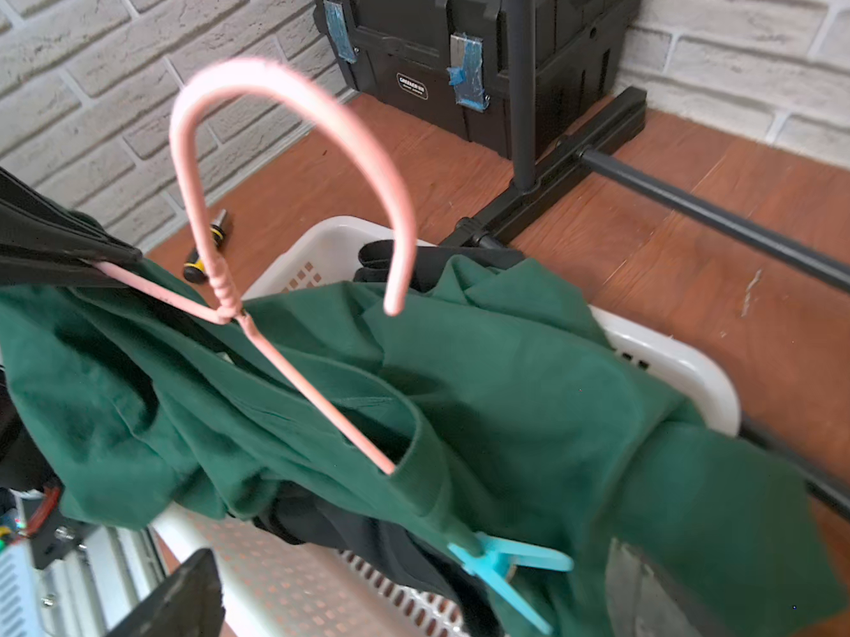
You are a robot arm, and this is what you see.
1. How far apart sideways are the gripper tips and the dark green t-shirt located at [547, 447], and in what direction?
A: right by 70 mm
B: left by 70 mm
A: right by 70 mm
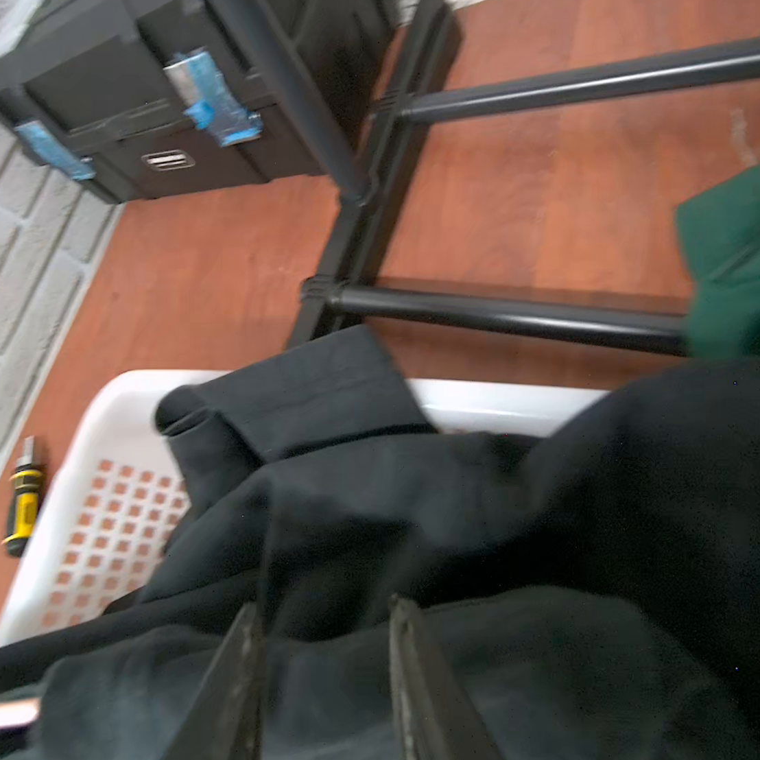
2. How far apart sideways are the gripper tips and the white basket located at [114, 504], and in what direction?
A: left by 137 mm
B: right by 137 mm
A: left by 137 mm
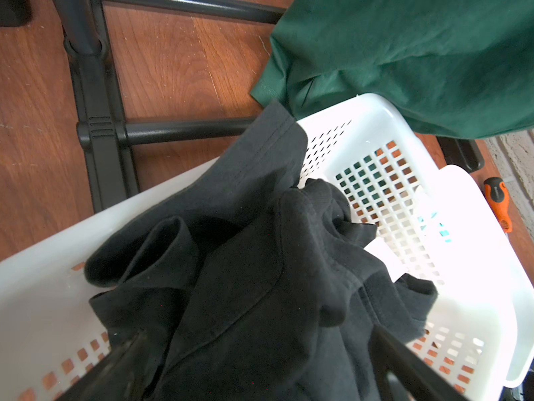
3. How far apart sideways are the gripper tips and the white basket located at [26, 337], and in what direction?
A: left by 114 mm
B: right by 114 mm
A: left by 114 mm
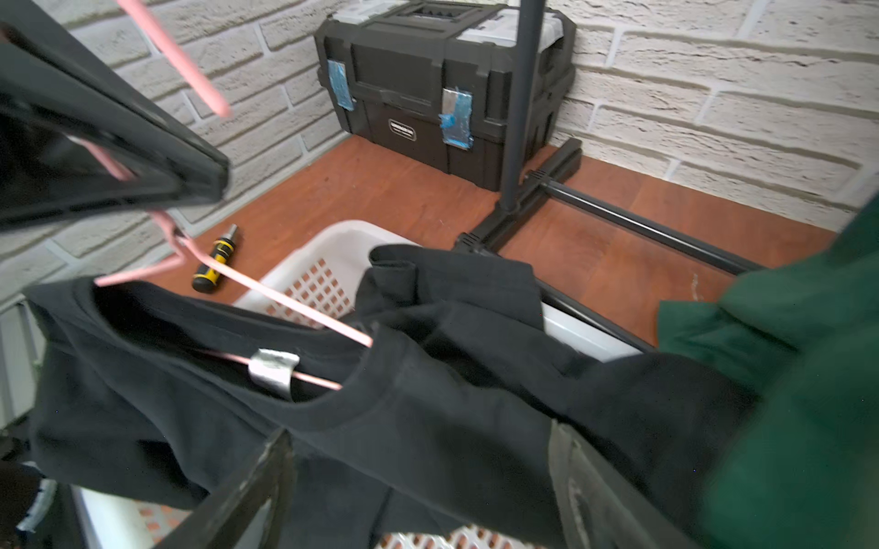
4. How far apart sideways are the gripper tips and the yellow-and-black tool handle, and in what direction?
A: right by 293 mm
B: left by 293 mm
B: left by 293 mm
